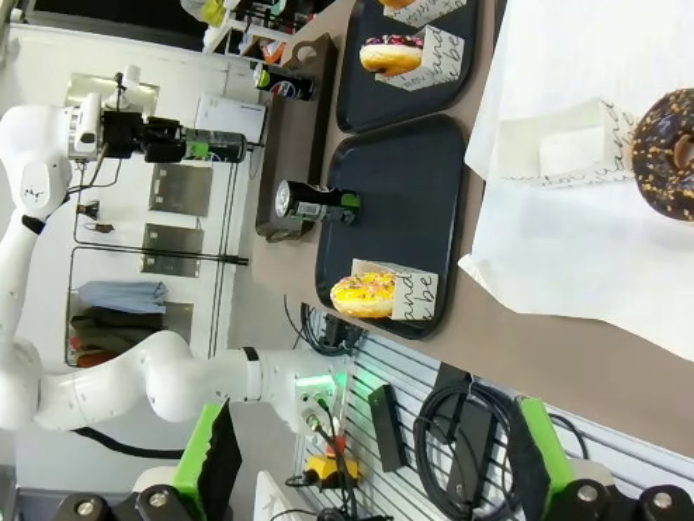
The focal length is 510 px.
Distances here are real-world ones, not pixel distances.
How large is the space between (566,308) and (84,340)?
4497 millimetres

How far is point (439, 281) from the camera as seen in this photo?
55.1 centimetres

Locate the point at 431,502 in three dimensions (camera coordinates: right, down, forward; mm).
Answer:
(134, 384, 739)

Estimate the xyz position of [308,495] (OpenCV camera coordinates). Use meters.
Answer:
(-0.096, 0.565, 1.136)

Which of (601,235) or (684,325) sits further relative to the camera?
(601,235)

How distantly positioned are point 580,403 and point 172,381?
73.5 centimetres

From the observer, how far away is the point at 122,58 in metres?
4.028

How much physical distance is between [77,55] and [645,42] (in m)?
4.723

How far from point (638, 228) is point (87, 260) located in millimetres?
4446

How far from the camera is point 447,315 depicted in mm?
536

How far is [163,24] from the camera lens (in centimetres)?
423.0

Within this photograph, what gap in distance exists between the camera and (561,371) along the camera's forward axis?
39.1 centimetres

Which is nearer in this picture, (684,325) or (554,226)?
(684,325)

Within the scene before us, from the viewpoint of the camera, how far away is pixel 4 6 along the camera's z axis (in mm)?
3349

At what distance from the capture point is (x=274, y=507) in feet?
3.876

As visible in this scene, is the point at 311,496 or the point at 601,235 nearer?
the point at 601,235

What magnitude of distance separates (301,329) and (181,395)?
0.368 meters

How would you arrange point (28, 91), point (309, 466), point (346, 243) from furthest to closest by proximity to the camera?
1. point (28, 91)
2. point (309, 466)
3. point (346, 243)

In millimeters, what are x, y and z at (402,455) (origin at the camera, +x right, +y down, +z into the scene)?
(94, 334, 823)

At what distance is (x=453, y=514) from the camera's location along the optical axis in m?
0.680

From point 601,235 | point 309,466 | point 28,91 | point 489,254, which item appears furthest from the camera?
point 28,91

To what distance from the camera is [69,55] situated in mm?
3830

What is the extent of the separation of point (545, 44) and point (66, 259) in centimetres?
443.6
